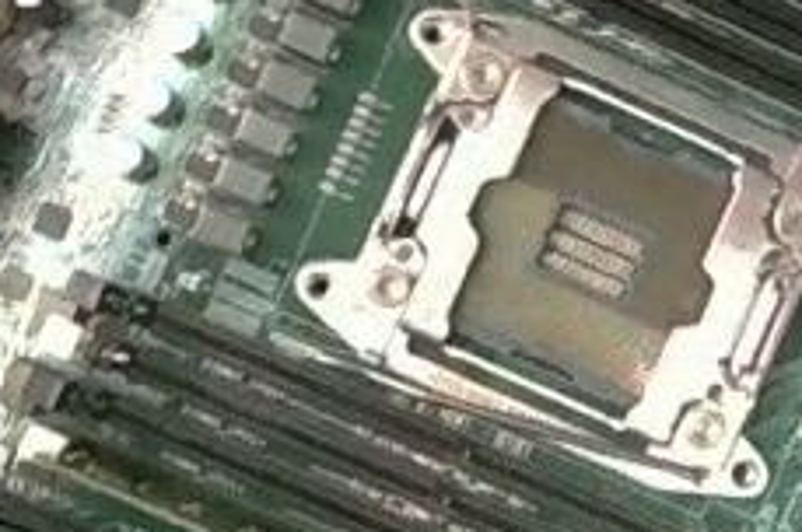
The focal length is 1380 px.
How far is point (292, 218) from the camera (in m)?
0.277
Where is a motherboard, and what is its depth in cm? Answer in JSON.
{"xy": [365, 355], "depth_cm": 27.4}
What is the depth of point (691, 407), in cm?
27.5
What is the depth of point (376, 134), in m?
0.278
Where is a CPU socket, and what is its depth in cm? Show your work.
Location: (590, 253)
Edge pixels: (399, 174), (782, 338)
Apparent size = √((782 - 399)² + (338 - 174)²) = 417 px
Real size ≈ 8.3 cm
Depth = focal length · real size / apparent size = 1380 · 8.3 / 417 = 27.5 cm
